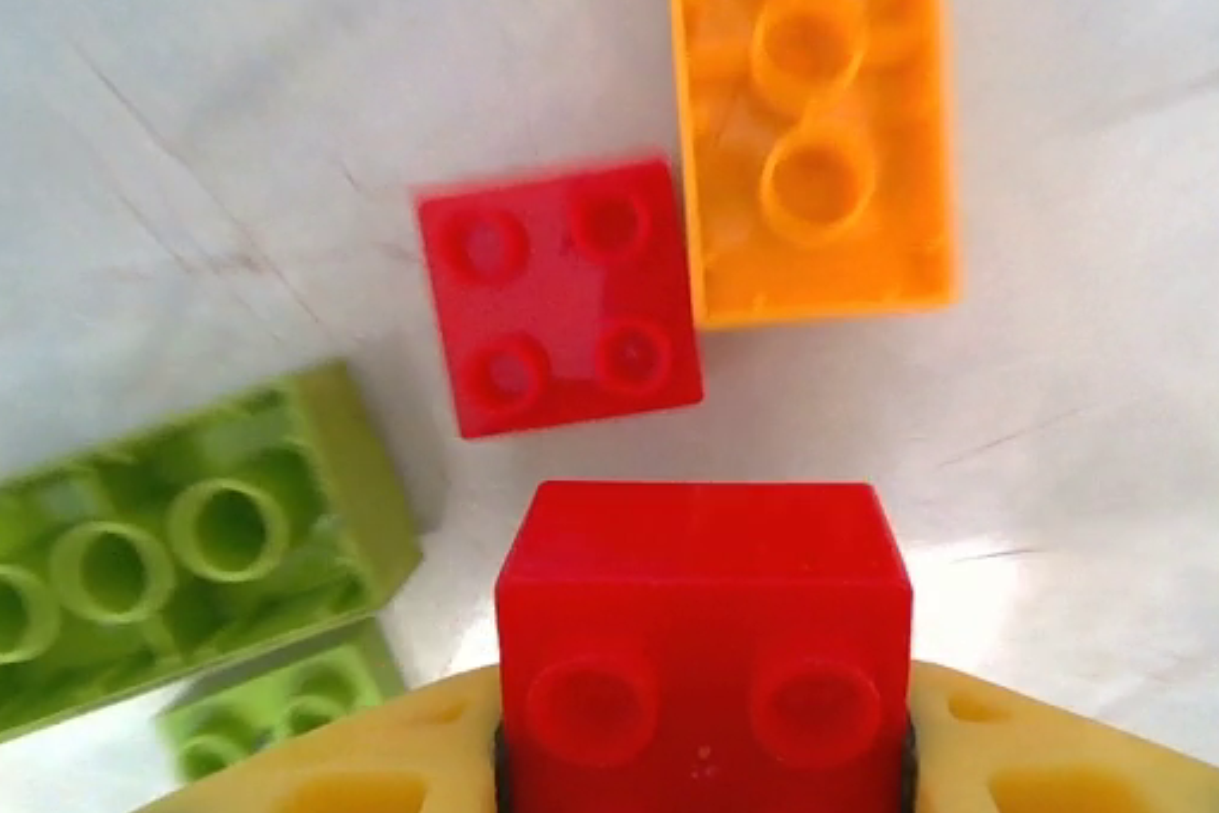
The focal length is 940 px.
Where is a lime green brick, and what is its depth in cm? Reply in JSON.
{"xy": [340, 673], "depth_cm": 13.2}
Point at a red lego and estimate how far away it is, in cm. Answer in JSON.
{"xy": [706, 637], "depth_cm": 7.1}
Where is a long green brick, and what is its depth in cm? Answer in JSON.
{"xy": [223, 534], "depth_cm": 11.9}
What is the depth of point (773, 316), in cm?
11.2
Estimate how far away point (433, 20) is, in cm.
12.8
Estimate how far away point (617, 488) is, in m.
0.087
